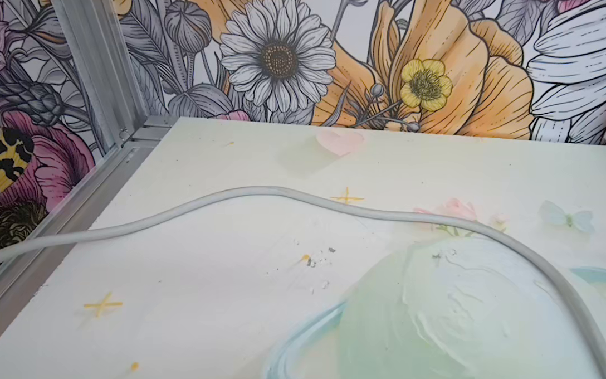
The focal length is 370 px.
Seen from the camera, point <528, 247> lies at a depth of 27 cm.
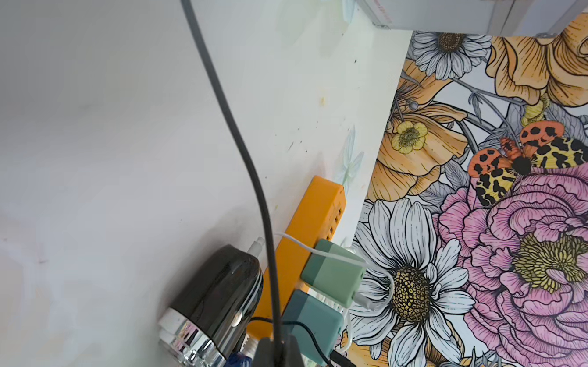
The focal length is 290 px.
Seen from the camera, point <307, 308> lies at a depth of 25 cm.
